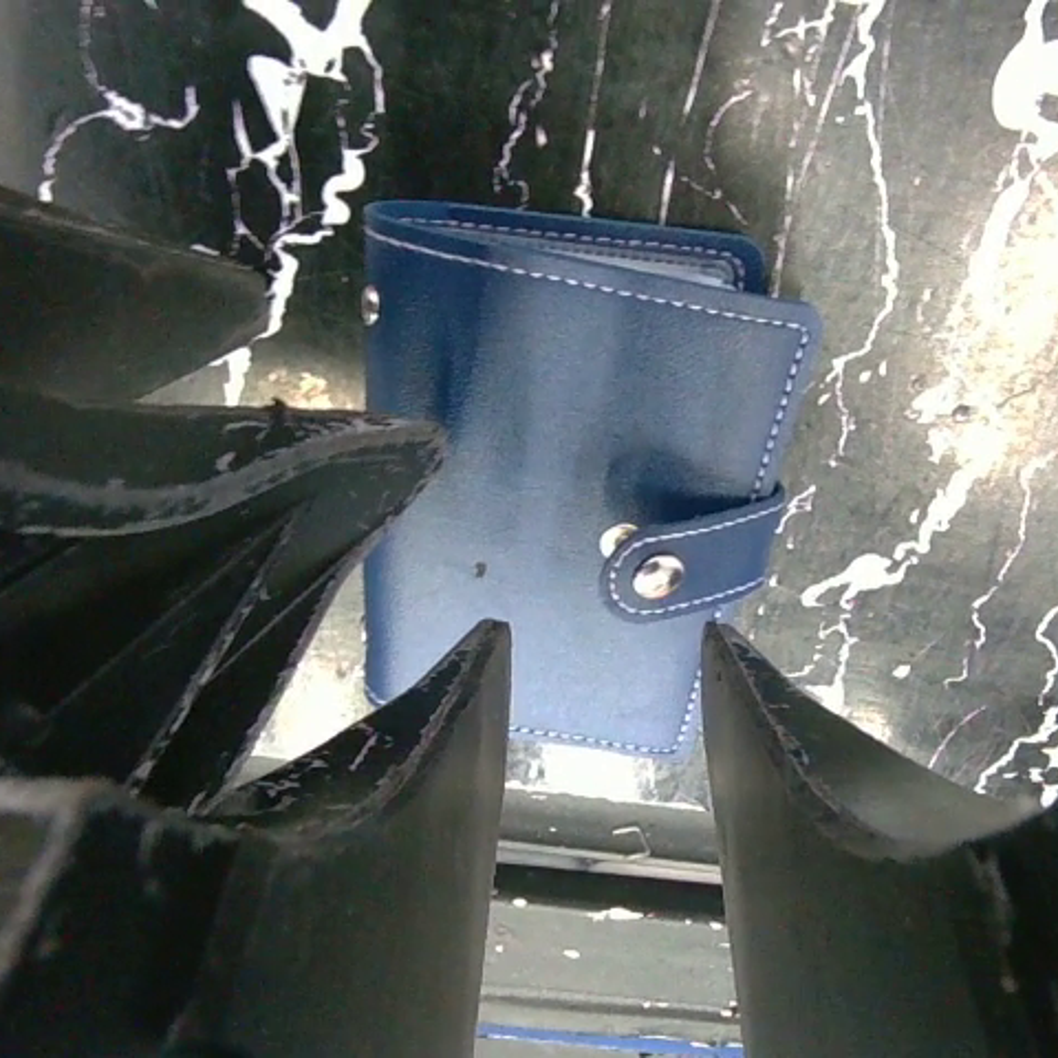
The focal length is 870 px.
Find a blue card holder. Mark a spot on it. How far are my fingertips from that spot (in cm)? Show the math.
Where the fingertips would meet: at (609, 651), depth ≈ 14.9 cm
Blue card holder: at (613, 373), depth ≈ 15.2 cm
Forward = object depth - fingertip depth = 15.2 - 14.9 = 0.3 cm
Right of the fingertips ≈ 0.1 cm
Down from the fingertips ≈ -4.8 cm
Total distance = √(forward² + right² + down²) = √(0.3² + 0.1² + (-4.8)²) = 4.8 cm
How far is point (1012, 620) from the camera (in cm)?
19.9
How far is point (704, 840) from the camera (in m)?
0.238
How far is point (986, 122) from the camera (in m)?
0.149
